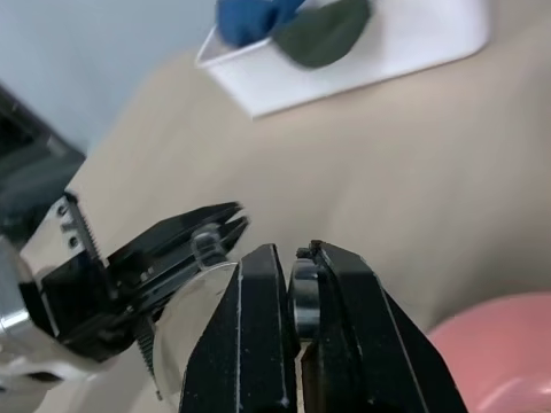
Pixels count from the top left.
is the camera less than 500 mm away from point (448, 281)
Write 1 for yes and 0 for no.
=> 1
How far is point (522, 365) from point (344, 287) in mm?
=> 173 mm or so.
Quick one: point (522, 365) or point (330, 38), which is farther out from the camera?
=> Point (330, 38) is deeper.
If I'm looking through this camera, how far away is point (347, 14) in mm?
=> 336 mm, roughly.
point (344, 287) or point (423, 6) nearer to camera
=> That would be point (344, 287).
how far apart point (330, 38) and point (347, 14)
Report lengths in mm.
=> Looks like 20 mm.
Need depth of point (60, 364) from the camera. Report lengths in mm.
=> Roughly 184 mm from the viewpoint.
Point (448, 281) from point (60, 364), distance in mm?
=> I'd say 209 mm.
